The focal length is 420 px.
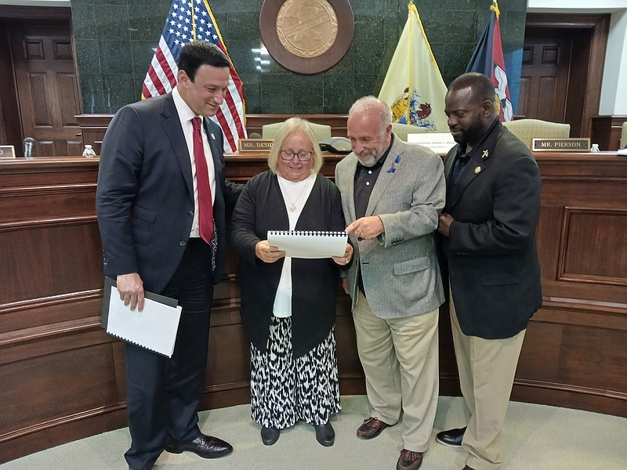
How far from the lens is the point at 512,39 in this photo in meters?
4.43

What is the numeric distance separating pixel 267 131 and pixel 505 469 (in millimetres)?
2433

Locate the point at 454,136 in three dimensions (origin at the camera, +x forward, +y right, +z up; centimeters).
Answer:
(152, 51, 36)

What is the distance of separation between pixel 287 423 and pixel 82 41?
156 inches

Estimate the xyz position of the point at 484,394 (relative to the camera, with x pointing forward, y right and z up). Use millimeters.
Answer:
(1622, 662, -617)

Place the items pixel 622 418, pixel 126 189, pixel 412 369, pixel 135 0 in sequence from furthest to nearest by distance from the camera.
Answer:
pixel 135 0 > pixel 622 418 > pixel 412 369 > pixel 126 189

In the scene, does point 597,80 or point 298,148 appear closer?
point 298,148

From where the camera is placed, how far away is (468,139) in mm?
1510

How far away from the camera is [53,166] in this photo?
166 centimetres

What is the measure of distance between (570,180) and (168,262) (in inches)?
70.6

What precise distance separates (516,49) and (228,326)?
4.23 meters

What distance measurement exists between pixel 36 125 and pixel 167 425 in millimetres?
4515

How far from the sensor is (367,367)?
6.32 feet

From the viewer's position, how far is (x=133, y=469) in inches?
65.4

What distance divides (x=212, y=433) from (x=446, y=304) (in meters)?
1.31

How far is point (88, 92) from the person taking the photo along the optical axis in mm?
4078

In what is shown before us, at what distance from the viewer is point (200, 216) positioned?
1.60 metres

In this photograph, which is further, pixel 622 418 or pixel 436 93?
pixel 436 93

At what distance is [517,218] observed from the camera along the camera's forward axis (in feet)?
4.52

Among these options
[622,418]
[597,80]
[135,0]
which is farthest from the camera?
[597,80]

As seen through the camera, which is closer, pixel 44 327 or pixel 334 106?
pixel 44 327

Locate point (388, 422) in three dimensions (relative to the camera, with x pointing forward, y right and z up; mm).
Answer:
(1986, 354, -889)

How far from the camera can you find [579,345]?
210cm
